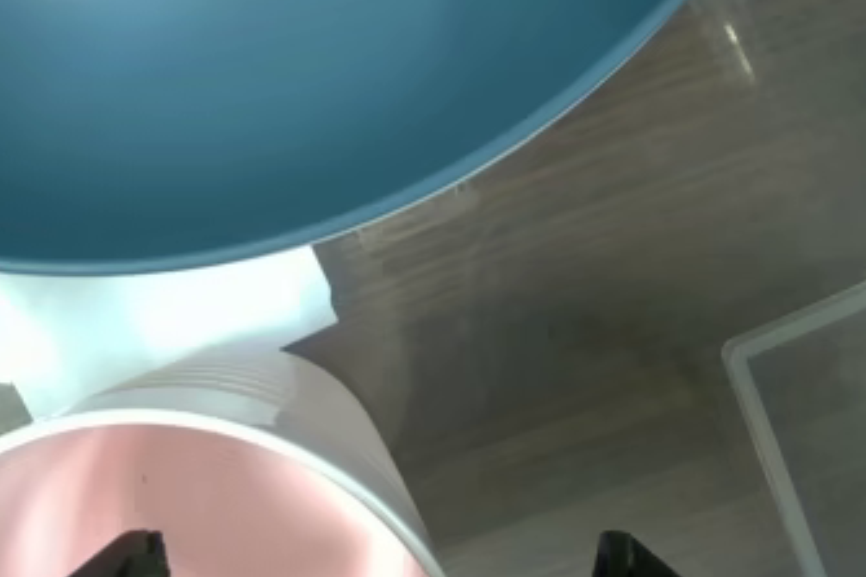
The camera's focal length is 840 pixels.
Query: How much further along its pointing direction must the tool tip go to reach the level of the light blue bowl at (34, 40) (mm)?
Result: approx. 80 millimeters
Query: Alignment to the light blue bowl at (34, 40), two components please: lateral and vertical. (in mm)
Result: 61 millimeters to the left / 45 millimeters up
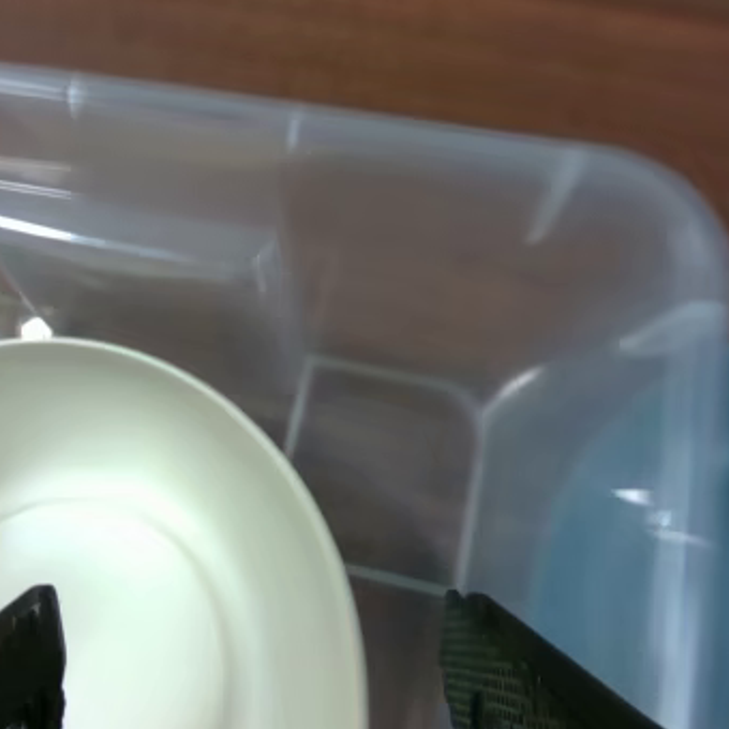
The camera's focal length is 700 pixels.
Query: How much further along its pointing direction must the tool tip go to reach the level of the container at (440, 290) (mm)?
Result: approx. 123 millimeters
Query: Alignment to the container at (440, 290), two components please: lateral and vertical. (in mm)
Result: 49 millimeters to the right / 7 millimeters up
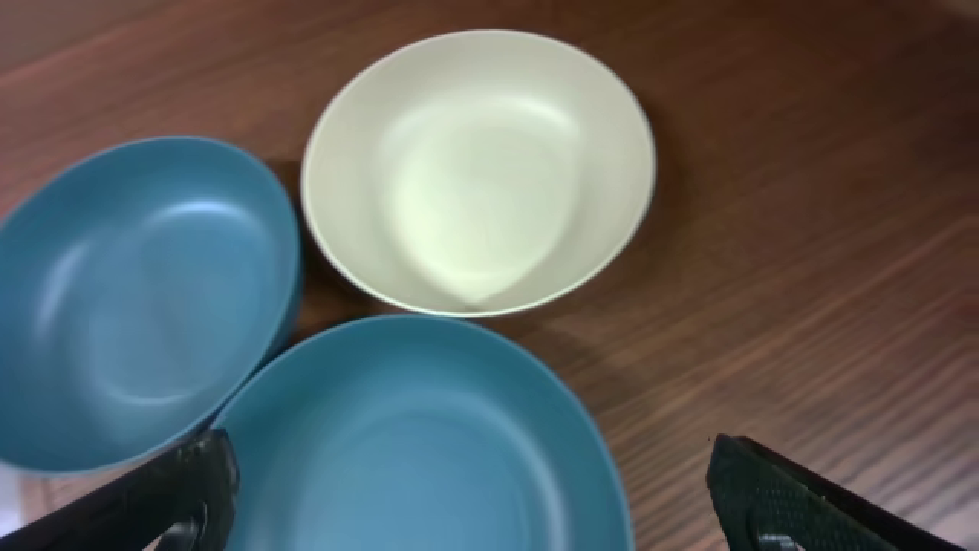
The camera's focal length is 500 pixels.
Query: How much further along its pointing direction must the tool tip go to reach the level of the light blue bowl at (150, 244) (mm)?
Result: approx. 236 millimeters
